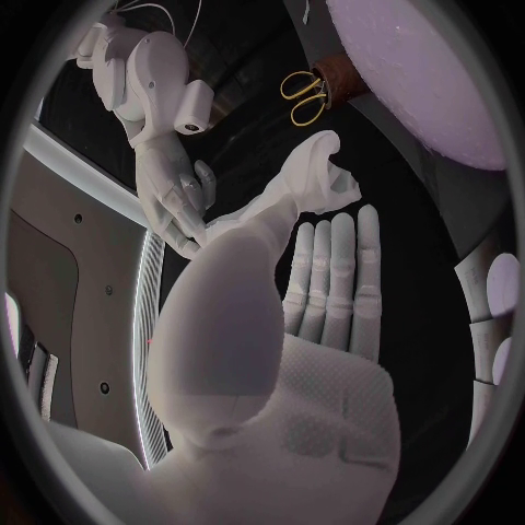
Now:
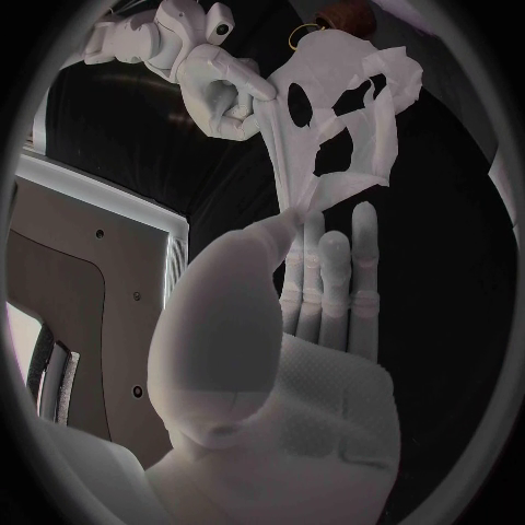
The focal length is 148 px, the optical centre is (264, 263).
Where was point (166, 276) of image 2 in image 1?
[140, 273]
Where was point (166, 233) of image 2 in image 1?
[144, 229]
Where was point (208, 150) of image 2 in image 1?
[195, 154]
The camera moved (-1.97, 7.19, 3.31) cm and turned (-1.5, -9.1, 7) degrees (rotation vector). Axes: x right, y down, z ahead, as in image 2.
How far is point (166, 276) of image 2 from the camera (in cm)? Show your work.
In image 1: (140, 273)
Lens distortion: too large to triangulate
Estimated depth ≈ 121.2 cm
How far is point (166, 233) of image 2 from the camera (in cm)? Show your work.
In image 1: (144, 229)
Lens distortion: too large to triangulate
Estimated depth ≈ 131.5 cm
